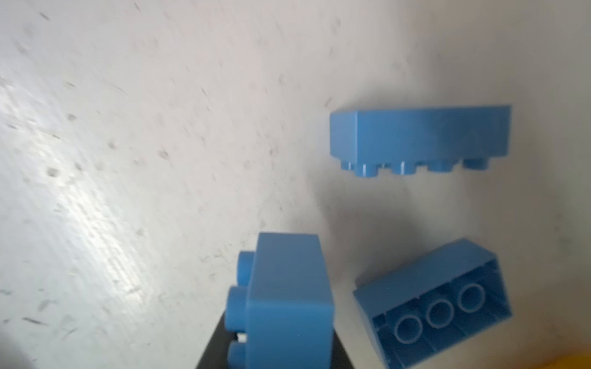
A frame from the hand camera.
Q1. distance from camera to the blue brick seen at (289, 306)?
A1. 6.2 cm

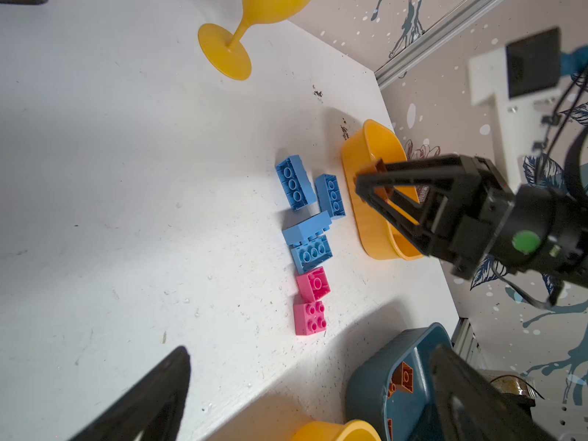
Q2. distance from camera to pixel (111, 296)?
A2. 19.4 cm

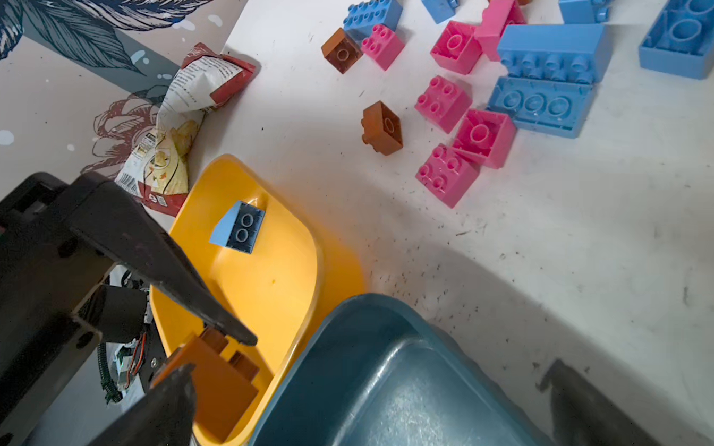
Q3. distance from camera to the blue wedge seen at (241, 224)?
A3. 39.9 cm

